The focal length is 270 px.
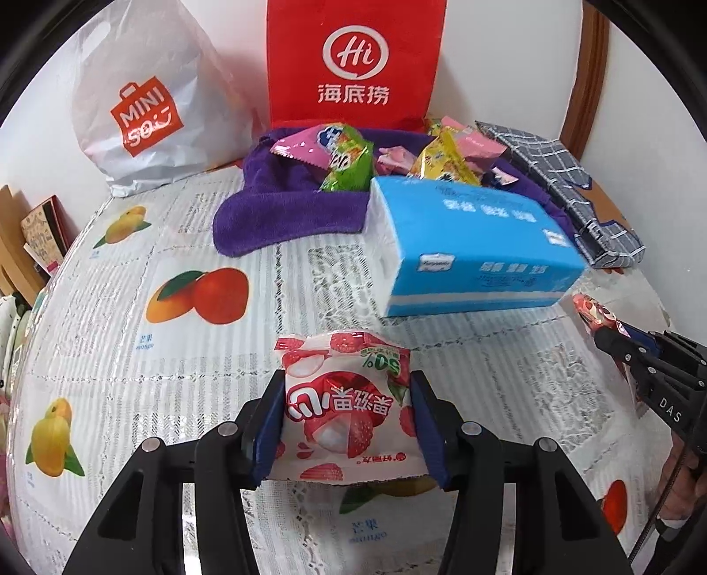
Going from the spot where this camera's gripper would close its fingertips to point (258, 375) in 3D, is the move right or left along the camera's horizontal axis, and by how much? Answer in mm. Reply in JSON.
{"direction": "left", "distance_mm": 49}

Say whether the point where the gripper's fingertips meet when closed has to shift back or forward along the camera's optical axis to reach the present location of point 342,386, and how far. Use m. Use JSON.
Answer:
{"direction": "back", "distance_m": 0.031}

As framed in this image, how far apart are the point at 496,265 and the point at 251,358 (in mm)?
148

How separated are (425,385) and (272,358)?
88mm

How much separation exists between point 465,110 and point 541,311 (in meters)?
0.461

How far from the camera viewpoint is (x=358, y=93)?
28.1cm

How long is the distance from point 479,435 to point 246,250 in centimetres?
19.3

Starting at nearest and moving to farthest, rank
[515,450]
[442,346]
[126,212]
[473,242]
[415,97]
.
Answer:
[515,450] < [473,242] < [442,346] < [126,212] < [415,97]

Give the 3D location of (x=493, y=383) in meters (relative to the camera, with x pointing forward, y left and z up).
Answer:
(0.144, -0.088, -0.046)

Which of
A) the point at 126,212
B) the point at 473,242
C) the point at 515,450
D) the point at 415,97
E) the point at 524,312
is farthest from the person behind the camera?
the point at 415,97

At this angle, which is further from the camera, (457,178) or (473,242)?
(457,178)

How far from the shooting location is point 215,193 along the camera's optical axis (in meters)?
0.258

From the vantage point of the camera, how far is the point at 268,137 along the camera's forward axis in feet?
0.919

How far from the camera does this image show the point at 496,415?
0.131m

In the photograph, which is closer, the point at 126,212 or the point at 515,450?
the point at 515,450

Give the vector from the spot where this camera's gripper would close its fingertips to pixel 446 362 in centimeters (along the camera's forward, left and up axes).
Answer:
(2.2, -5.9, 0.2)

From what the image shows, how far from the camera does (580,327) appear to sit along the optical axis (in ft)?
0.574

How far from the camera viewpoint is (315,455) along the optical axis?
0.283 ft

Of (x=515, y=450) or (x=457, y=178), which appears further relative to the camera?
(x=457, y=178)

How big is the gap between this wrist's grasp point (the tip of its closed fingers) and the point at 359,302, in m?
0.060

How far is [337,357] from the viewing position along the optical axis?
0.109 metres

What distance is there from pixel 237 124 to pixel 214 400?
13.30 inches

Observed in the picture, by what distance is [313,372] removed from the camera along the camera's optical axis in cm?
10.4

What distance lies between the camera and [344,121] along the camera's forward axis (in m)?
0.313

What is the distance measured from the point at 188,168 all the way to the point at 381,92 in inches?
10.96

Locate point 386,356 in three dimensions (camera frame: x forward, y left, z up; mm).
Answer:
(112, -16, -20)

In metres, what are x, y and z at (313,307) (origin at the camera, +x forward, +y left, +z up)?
(0.172, 0.022, 0.000)
